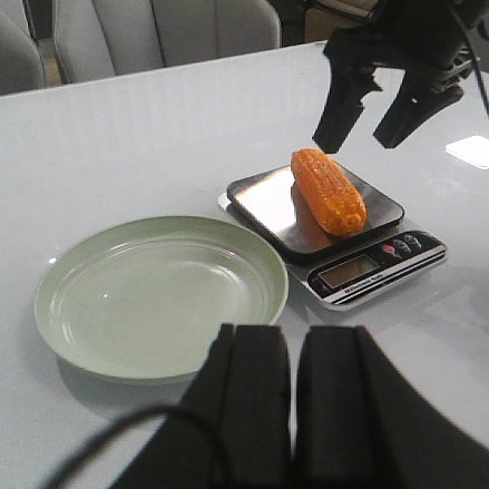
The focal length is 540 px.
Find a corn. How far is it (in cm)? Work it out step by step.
Pixel: (334, 202)
Opposite edges: (306, 203), (348, 179)
Span in pixels = √((348 - 306)² + (203 - 179)²) = 48 px
True span ≈ 4.4 cm
Depth = focal length × true span / span in pixels = 540 × 4.4 / 48 = 49.5 cm
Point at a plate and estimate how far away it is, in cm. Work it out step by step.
Pixel: (131, 305)
Opposite edges: (35, 298), (285, 298)
Span in pixels = 285 - 35 = 250 px
True span ≈ 19.2 cm
Depth = focal length × true span / span in pixels = 540 × 19.2 / 250 = 41.5 cm
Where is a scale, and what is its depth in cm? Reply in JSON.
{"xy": [344, 271], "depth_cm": 47.3}
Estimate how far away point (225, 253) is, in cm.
50.6
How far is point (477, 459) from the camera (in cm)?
6.7
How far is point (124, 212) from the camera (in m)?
0.58
